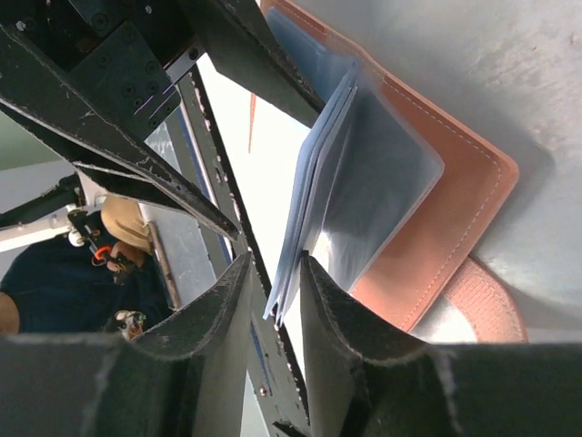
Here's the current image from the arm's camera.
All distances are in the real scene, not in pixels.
Can you estimate how far the spot at (80, 219) is from the spot at (108, 183)? A rough figure will do. Don't use digits.
nine hundred twenty-five millimetres
Which is more close to camera, the spot at (108, 183) or the spot at (80, 219)?
the spot at (108, 183)
Which one is farther, camera-wise: the spot at (7, 177) or the spot at (322, 35)?
the spot at (7, 177)
How far is the spot at (158, 309) from me, looking through this camera? A rough figure will do. Don't use digits.
one thousand fifty-six millimetres
Given the spot at (201, 251) and the spot at (145, 282), return the one closer to the camera.
the spot at (201, 251)
